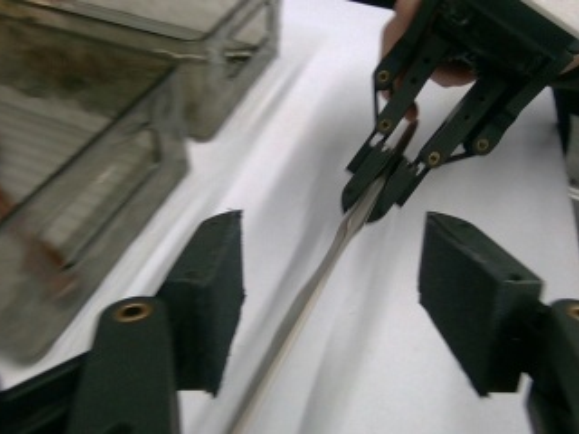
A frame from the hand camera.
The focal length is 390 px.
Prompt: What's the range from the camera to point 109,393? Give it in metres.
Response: Around 0.051 metres.

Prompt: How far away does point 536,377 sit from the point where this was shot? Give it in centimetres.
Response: About 6.8 centimetres from the camera.

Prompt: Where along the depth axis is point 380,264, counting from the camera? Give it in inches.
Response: Estimated at 9.1 inches.

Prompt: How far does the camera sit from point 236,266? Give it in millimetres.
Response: It's about 91 millimetres away.

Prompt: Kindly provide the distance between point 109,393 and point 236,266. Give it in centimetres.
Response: 4.3 centimetres or so.

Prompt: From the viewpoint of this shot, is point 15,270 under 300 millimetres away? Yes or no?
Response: yes

